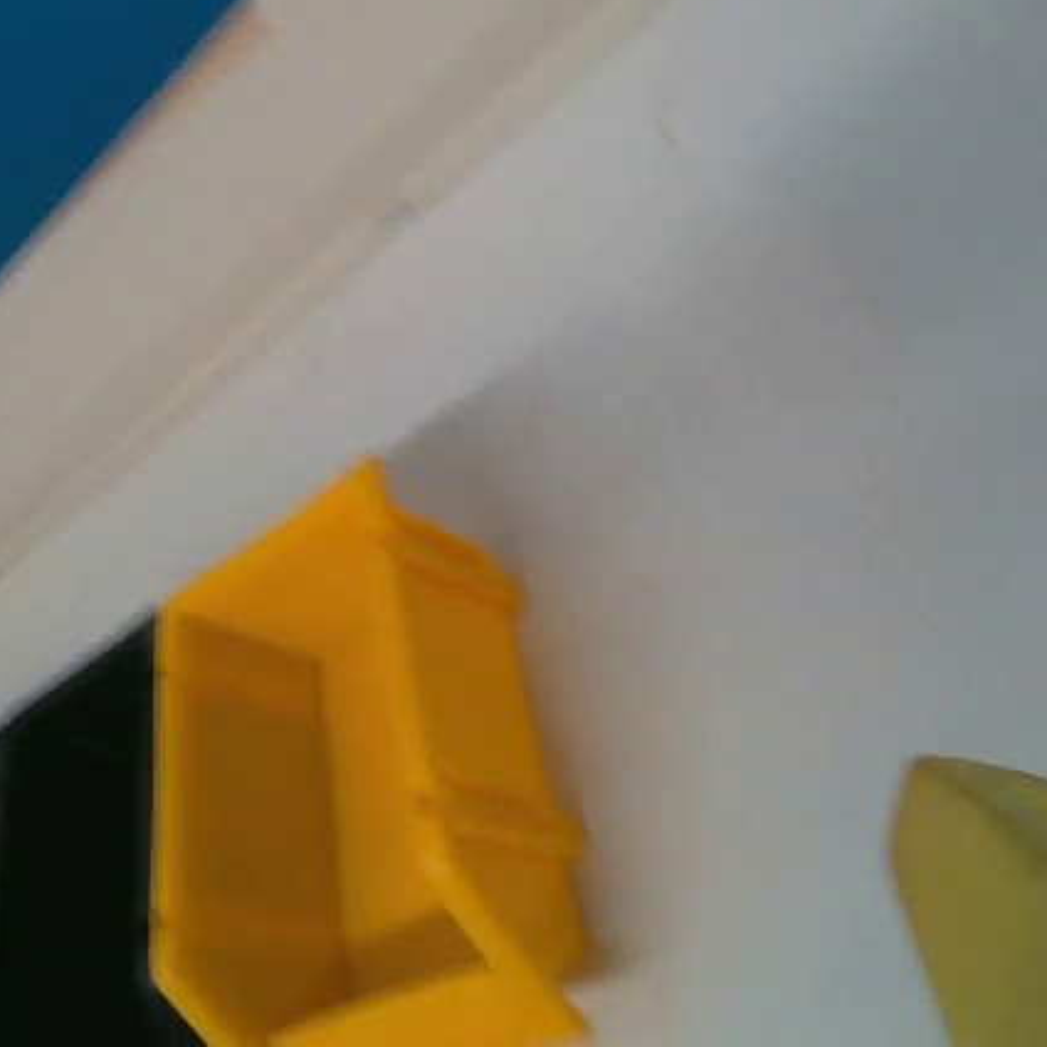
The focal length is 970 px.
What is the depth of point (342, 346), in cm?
51.6
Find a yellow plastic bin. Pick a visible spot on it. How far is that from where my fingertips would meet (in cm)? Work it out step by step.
Where the fingertips would meet: pixel (434, 801), depth ≈ 9.4 cm
Yellow plastic bin: pixel (366, 848), depth ≈ 36.1 cm
Forward = object depth − fingertip depth = 36.1 − 9.4 = 26.7 cm
Right of the fingertips ≈ -2.1 cm
Down from the fingertips ≈ 11.3 cm
Distance = √(forward² + right² + down²) = √(26.7² + (-2.1)² + 11.3²) = 29.1 cm
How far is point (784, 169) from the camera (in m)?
0.358
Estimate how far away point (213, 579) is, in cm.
36.6
